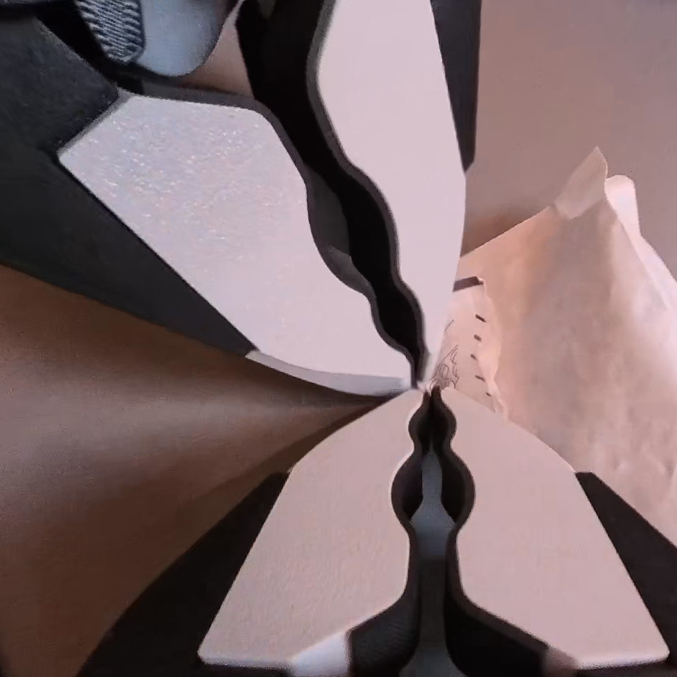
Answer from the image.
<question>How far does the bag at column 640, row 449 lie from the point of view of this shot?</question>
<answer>Its depth is about 9.3 cm.</answer>
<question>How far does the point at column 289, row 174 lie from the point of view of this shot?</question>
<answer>Its depth is about 8.9 cm.</answer>
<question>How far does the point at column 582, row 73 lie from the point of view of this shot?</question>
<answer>Its depth is about 15.4 cm.</answer>
